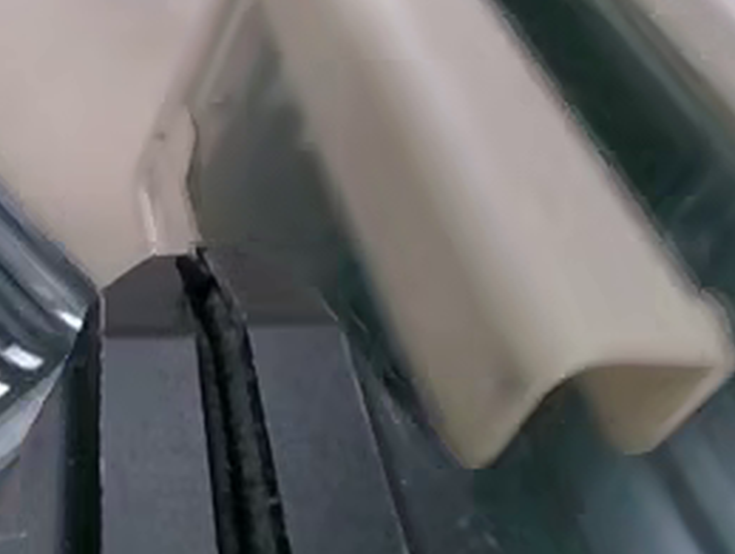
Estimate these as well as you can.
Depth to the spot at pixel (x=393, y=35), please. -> About 174 mm from the camera.
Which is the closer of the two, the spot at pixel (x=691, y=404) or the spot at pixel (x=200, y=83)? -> The spot at pixel (x=691, y=404) is nearer.
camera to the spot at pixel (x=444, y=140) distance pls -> Roughly 159 mm from the viewpoint.
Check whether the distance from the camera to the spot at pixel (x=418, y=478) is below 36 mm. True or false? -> false
